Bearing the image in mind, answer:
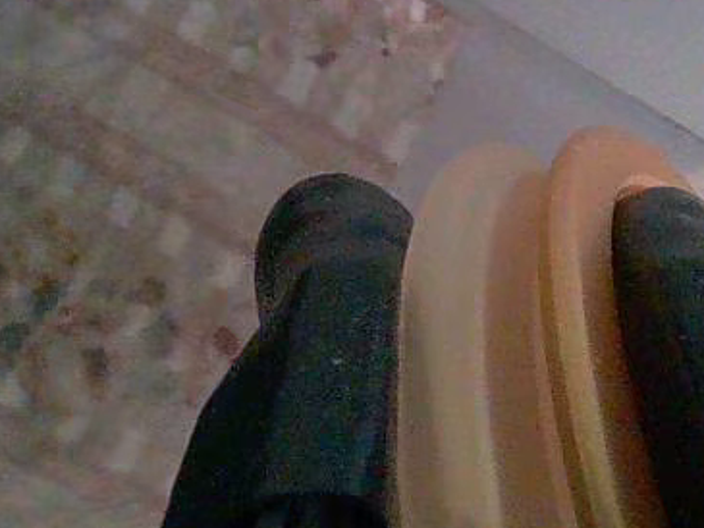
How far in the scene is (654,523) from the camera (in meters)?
0.060

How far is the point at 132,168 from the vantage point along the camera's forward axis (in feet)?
2.196

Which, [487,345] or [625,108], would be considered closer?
[487,345]

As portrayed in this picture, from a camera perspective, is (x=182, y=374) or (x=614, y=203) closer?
(x=614, y=203)

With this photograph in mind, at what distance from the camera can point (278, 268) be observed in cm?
8.0

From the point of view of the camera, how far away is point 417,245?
0.079 metres

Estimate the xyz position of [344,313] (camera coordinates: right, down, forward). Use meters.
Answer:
(0.000, 0.004, 0.065)

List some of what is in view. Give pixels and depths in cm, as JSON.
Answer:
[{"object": "orange container", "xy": [531, 378], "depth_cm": 6.7}]

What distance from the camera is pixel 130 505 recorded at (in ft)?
2.310

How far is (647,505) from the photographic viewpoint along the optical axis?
61 millimetres

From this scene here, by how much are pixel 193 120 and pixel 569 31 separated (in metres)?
0.314

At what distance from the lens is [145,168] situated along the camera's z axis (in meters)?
0.668

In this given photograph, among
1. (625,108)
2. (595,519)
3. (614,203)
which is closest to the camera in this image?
(595,519)

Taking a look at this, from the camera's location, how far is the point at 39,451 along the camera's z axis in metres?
0.705

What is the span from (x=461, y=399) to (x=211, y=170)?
61.7cm

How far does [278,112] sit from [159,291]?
0.179 meters

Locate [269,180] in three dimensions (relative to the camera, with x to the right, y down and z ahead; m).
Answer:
(-0.067, -0.071, 0.661)
